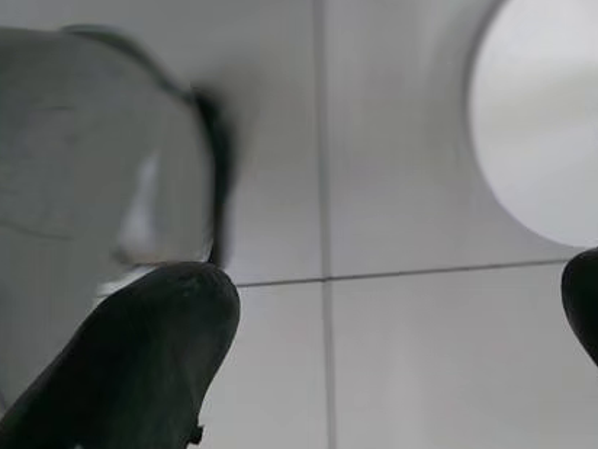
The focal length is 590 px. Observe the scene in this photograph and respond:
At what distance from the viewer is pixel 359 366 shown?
0.645 metres

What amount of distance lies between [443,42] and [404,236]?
20.0 centimetres

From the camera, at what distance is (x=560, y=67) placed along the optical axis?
55.8 cm

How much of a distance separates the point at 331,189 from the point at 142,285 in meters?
0.517

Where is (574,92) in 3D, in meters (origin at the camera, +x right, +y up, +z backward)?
(0.274, 0.132, -0.563)

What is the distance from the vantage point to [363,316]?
0.633 m

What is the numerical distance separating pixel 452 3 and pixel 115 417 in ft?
1.899

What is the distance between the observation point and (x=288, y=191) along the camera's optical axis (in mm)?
596

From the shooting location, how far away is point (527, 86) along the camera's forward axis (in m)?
0.561

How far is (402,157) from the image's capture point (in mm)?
595

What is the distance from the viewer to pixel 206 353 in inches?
3.54

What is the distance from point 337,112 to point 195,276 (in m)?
0.506

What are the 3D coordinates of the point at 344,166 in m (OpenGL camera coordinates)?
(0.047, 0.059, -0.594)

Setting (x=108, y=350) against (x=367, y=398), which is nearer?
(x=108, y=350)

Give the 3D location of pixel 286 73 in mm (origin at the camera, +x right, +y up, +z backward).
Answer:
(-11, 146, -571)

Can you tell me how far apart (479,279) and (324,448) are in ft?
0.838

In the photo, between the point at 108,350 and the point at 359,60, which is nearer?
the point at 108,350

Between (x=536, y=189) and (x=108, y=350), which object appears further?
(x=536, y=189)

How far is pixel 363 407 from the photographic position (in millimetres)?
654

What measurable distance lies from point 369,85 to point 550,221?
236 mm

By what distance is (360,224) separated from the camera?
61.0 centimetres
